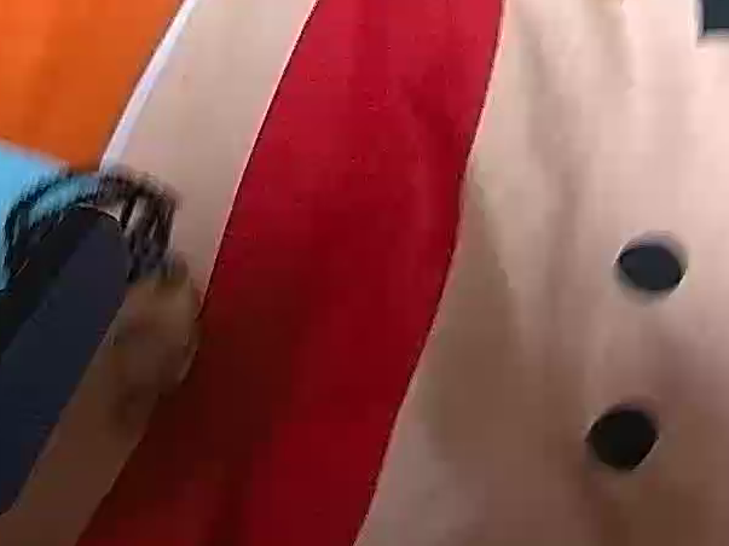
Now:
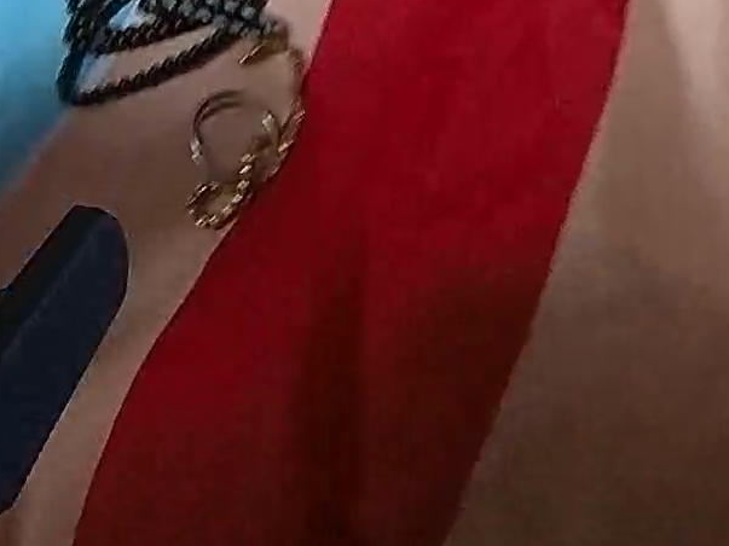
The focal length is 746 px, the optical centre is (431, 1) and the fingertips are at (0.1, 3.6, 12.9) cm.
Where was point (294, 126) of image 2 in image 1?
[192, 353]
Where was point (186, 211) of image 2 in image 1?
[107, 420]
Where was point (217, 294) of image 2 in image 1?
[131, 495]
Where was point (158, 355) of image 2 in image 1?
[88, 536]
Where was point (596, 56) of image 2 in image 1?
[424, 299]
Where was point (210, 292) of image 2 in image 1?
[126, 493]
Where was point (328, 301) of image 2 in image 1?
[222, 501]
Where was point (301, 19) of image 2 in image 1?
[197, 258]
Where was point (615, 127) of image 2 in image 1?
[447, 351]
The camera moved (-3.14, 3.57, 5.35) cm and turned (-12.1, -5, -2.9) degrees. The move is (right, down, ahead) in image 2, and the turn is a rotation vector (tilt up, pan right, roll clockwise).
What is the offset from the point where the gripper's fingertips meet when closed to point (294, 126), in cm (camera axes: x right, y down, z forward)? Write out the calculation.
Same point in image 1: (192, 353)
Lens distortion: too large to triangulate
Depth ≈ 24.2 cm
Right of the camera ≈ -4.5 cm
Down from the camera ≈ 4.2 cm
From the fingertips = (right, down, depth) − fingertips = (-4.5, 4.2, 24.2) − (0.1, 3.6, 12.9) = (-4.6, 0.6, 11.3) cm
Between the fingers? no
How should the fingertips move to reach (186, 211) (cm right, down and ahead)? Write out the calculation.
Same point in image 1: (107, 420)
Lens distortion: too large to triangulate
Depth ≈ 21.7 cm
Right of the camera ≈ -7.6 cm
Down from the camera ≈ 6.6 cm
From the fingertips = (right, down, depth) − fingertips = (-7.6, 6.6, 21.7) − (0.1, 3.6, 12.9) = (-7.7, 3.0, 8.8) cm
Between the fingers? no
